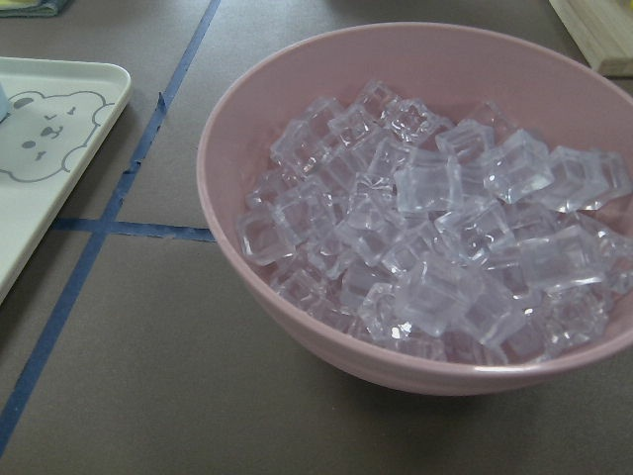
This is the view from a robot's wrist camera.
1. Which is farther away in this picture, point x=339, y=205 or point x=66, y=106?
point x=66, y=106
2. What's the distance from my viewpoint to point x=408, y=51, in cm? No need to be exact.
26
3. As seen in the photo, which lies farther from the camera: point x=203, y=456 or point x=146, y=316?
point x=146, y=316
4. What's the range from the camera to point x=322, y=328, in cm? No need to be exact.
14
5. depth from camera for point x=22, y=168
In cm, please. No need to be exact.
32
